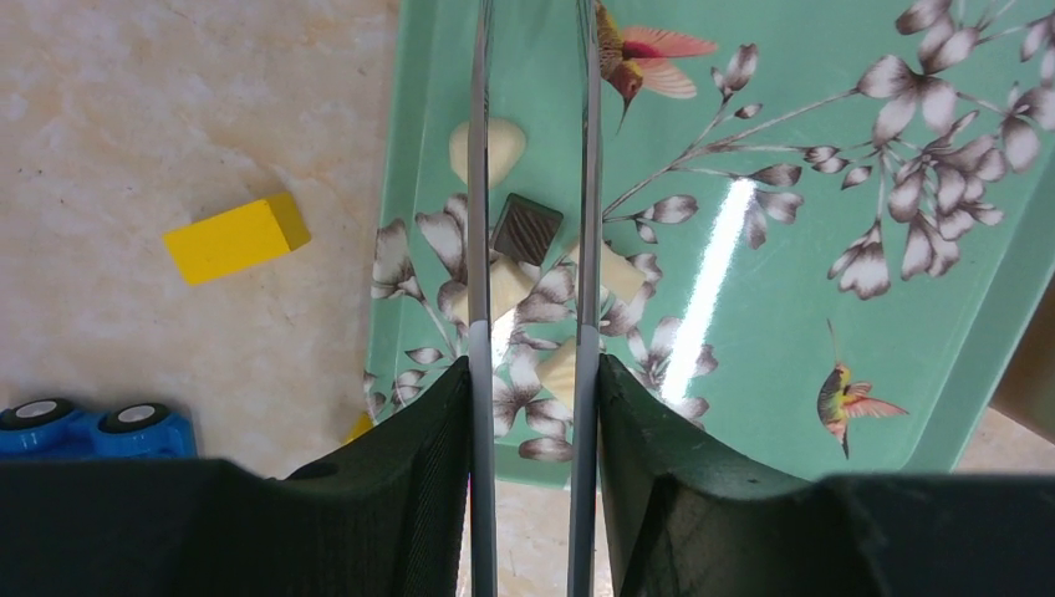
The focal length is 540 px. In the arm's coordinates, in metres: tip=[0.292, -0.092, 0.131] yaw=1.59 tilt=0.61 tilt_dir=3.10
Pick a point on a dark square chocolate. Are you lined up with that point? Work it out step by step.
Dark square chocolate: at (529, 223)
Spot straight below the gripper: (526, 284)
Gap right in the image ≈ 0.002 m
Gap up in the image ≈ 0.028 m
Image right, in the arm's axes = (cos(yaw), sin(yaw)) = (cos(1.59), sin(1.59)) = (-0.019, 1.000)
Image up, in the arm's axes = (-sin(yaw), cos(yaw)) = (-1.000, -0.019)
Move = gap right × image right + gap up × image up = 0.002 × (-0.019, 1.000) + 0.028 × (-1.000, -0.019) = (-0.028, 0.001) m
Target = tip + move = (0.292, -0.092) + (-0.028, 0.001) = (0.264, -0.091) m
Length of the move = √((-0.028)² + 0.001²) = 0.028 m
Lined up (within 0.02 m)? 0.028 ≥ 0.02, so no
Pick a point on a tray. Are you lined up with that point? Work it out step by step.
Tray: at (825, 192)
Spot straight below the gripper: (526, 284)
Gap right in the image ≈ 0.138 m
Gap up in the image ≈ 0.041 m
Image right, in the arm's axes = (cos(yaw), sin(yaw)) = (cos(1.59), sin(1.59)) = (-0.019, 1.000)
Image up, in the arm's axes = (-sin(yaw), cos(yaw)) = (-1.000, -0.019)
Move = gap right × image right + gap up × image up = 0.138 × (-0.019, 1.000) + 0.041 × (-1.000, -0.019) = (-0.044, 0.137) m
Target = tip + move = (0.292, -0.092) + (-0.044, 0.137) = (0.248, 0.045) m
Length of the move = √((-0.044)² + 0.137²) = 0.144 m
Lined up (within 0.02 m)? 0.144 ≥ 0.02, so no
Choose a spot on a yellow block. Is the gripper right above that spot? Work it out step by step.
Yellow block: at (254, 233)
Spot straight below the gripper: (526, 284)
Gap right in the image ≈ -0.116 m
Gap up in the image ≈ 0.024 m
Image right, in the arm's axes = (cos(yaw), sin(yaw)) = (cos(1.59), sin(1.59)) = (-0.019, 1.000)
Image up, in the arm's axes = (-sin(yaw), cos(yaw)) = (-1.000, -0.019)
Move = gap right × image right + gap up × image up = -0.116 × (-0.019, 1.000) + 0.024 × (-1.000, -0.019) = (-0.022, -0.116) m
Target = tip + move = (0.292, -0.092) + (-0.022, -0.116) = (0.270, -0.208) m
Length of the move = √((-0.022)² + (-0.116)²) = 0.118 m
Lined up (within 0.02 m)? 0.118 ≥ 0.02, so no
